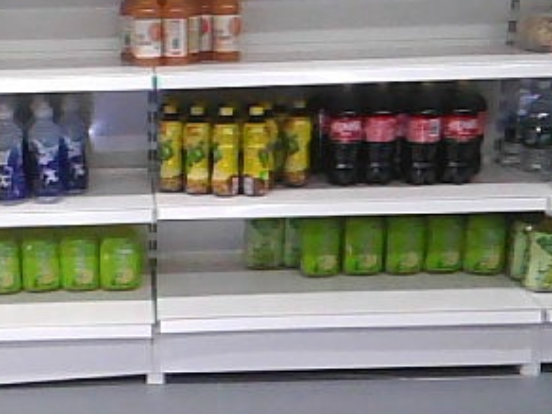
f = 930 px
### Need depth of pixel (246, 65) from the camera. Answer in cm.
216.1 cm

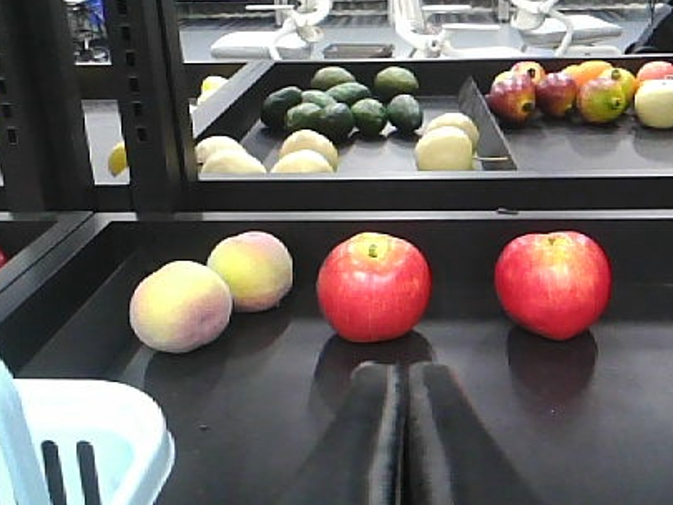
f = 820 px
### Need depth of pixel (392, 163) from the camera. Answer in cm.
116.6 cm

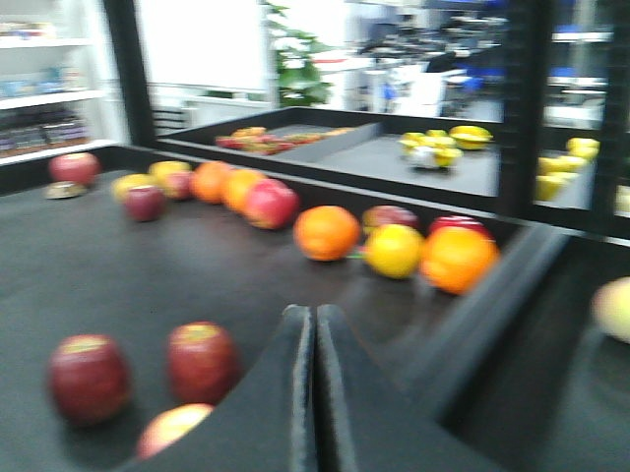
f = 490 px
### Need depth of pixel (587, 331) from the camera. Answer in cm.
61.2 cm

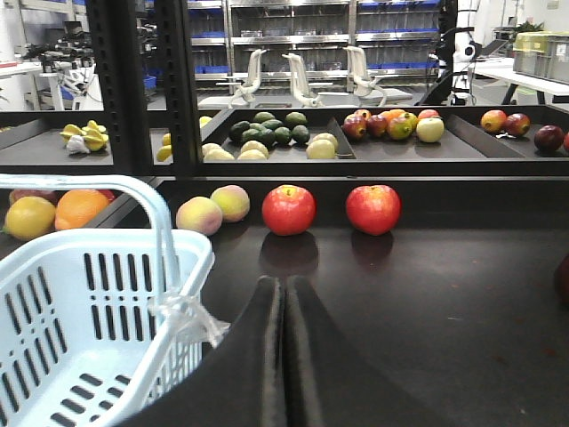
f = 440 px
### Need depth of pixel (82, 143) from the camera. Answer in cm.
137.7 cm

